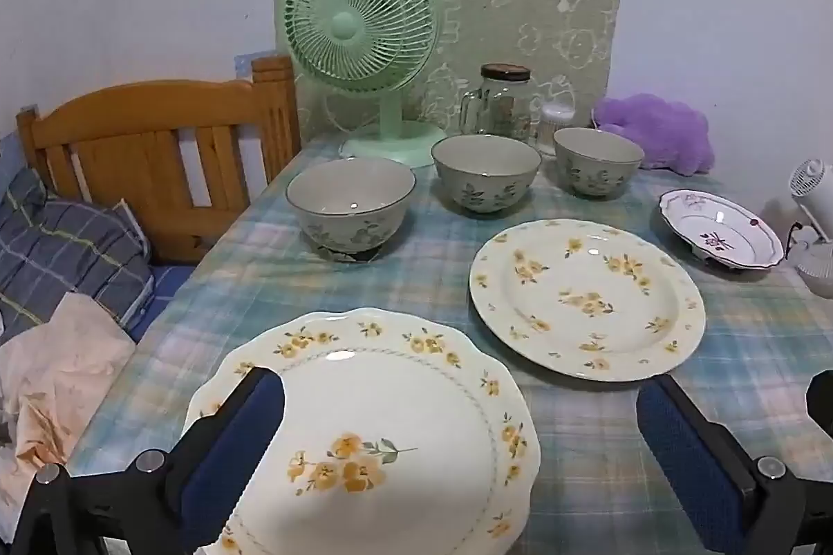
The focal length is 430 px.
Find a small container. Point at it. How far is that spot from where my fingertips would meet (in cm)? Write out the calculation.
Where the fingertips would meet: at (457, 358), depth ≈ 13.1 cm
Small container: at (498, 108), depth ≈ 58.4 cm
Forward = object depth − fingertip depth = 58.4 − 13.1 = 45.3 cm
Right of the fingertips ≈ 5.7 cm
Down from the fingertips ≈ -23.5 cm
Distance = √(forward² + right² + down²) = √(45.3² + 5.7² + (-23.5)²) = 51.4 cm
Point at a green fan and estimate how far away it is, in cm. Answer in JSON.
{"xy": [359, 14], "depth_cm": 43.6}
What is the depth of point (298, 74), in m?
0.693
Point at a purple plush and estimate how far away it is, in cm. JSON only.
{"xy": [670, 133], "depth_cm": 62.1}
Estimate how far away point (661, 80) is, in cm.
66.0
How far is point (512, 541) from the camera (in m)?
0.171
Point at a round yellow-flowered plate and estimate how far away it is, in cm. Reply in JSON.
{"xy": [590, 301], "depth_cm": 37.0}
